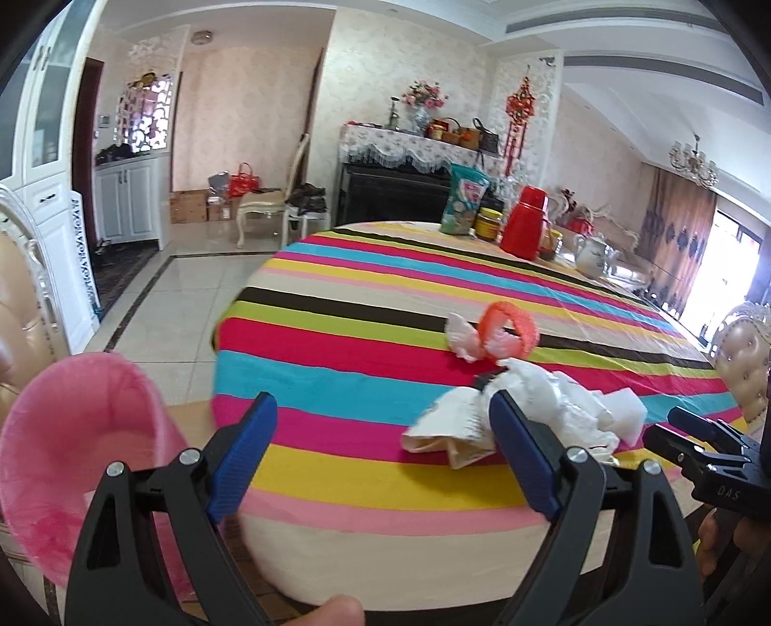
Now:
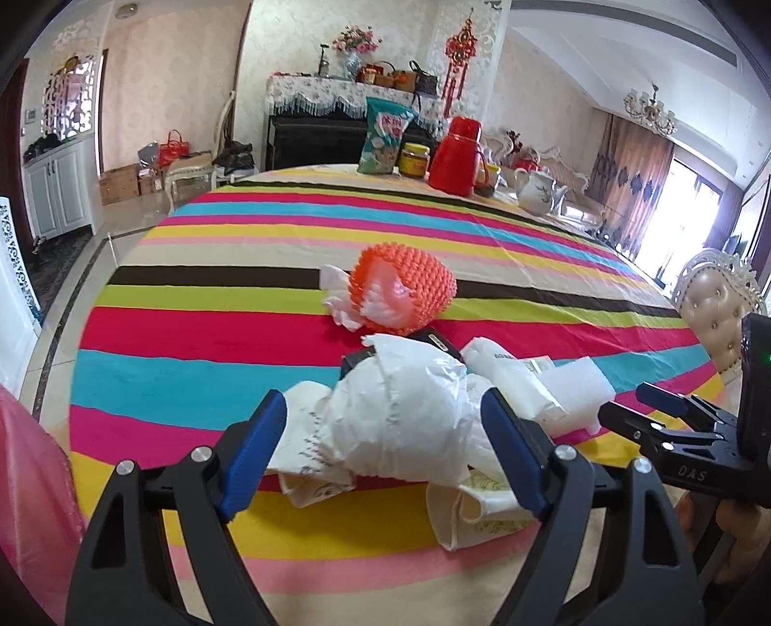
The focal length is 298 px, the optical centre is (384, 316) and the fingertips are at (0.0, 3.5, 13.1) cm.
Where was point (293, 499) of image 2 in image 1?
[453, 461]
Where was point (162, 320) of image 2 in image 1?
[311, 338]
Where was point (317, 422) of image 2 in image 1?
[474, 410]
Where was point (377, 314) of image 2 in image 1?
[496, 349]
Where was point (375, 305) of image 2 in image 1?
[496, 343]
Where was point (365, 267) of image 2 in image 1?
[489, 317]
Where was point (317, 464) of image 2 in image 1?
[477, 434]
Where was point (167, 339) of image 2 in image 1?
[321, 354]
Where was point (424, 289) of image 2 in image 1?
[527, 336]
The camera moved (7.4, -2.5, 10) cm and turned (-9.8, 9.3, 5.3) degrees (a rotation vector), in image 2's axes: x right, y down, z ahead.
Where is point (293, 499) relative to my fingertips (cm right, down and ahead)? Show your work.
In image 1: (453, 461)
Lens distortion: too large to triangulate
Depth ≈ 12.9 cm
Right of the camera ≈ -4.8 cm
Down from the camera ≈ 9.6 cm
Offset = (right, down, depth) - fingertips = (-4.8, 9.6, 12.9) - (0.0, 3.5, 13.1) = (-4.8, 6.1, -0.2) cm
Between the fingers? no
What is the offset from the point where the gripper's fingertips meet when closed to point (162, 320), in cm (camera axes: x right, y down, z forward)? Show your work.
In image 1: (311, 338)
Lens distortion: too large to triangulate
Depth ≈ 23.5 cm
Right of the camera ≈ -22.0 cm
Down from the camera ≈ 0.4 cm
Offset = (right, down, depth) - fingertips = (-22.0, 0.4, 23.5) - (0.0, 3.5, 13.1) = (-22.0, -3.1, 10.4) cm
Between the fingers? no
